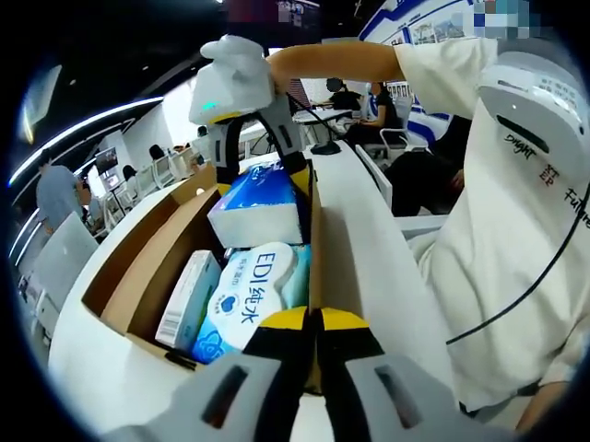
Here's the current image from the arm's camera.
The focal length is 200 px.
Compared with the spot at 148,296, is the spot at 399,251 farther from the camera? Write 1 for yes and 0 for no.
1
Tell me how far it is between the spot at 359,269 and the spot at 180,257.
about 8.4 in
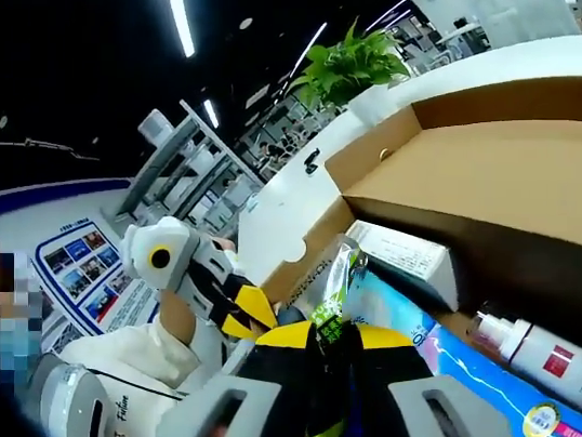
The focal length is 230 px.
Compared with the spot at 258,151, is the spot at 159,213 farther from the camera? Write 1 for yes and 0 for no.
0
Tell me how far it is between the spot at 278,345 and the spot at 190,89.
about 156.2 in
